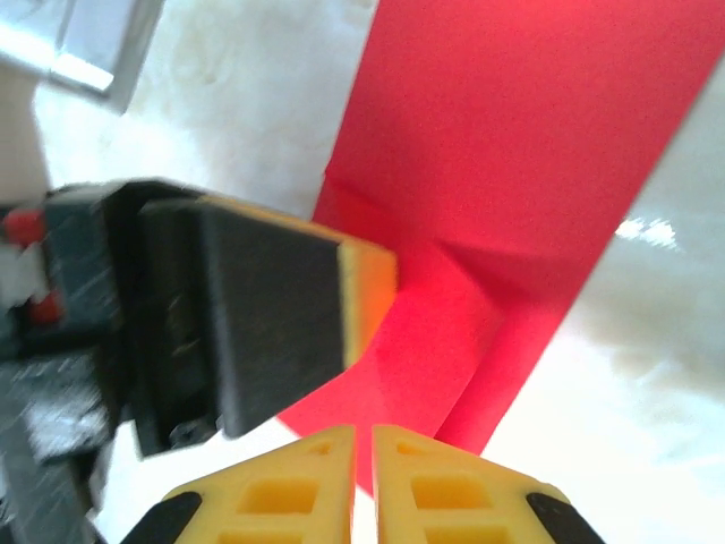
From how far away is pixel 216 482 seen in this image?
0.218ft

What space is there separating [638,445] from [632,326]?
0.102ft

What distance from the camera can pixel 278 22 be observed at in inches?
6.56

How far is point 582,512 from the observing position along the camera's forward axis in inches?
4.85

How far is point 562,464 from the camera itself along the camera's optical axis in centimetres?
12.5

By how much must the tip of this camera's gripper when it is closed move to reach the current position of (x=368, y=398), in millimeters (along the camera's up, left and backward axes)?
(-10, -1, -72)

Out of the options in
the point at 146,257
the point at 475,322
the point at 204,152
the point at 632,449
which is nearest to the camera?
the point at 146,257

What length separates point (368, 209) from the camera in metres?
0.15

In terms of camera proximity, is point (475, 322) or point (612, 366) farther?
point (475, 322)

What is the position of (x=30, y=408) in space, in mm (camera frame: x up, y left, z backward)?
(-21, 54, -71)

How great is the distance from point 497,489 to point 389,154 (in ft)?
0.36

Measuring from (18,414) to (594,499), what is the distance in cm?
13.4

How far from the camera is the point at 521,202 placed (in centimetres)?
12.2

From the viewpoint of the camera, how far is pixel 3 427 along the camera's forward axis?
0.07 metres

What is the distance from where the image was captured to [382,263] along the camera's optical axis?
0.14 meters

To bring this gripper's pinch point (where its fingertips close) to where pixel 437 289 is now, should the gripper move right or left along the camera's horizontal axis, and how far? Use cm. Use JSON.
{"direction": "right", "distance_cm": 2.3}

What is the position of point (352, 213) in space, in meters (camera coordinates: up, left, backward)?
(0.022, 0.004, -0.158)

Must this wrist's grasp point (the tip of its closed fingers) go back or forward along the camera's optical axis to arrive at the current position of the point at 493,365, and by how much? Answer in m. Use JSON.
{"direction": "forward", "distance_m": 0.040}

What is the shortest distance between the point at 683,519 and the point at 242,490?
110 mm

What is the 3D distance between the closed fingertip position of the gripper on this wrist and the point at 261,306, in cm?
3.8

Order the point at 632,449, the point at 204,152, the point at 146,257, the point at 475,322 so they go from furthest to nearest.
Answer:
the point at 204,152 → the point at 475,322 → the point at 632,449 → the point at 146,257

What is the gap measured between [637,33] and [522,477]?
10.1cm

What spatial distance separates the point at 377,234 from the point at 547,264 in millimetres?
56

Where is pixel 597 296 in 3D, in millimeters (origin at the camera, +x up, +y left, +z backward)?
(-5, -60, -114)

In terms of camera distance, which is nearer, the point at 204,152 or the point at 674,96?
the point at 674,96

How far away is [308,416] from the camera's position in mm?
186

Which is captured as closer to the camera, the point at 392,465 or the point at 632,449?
the point at 392,465
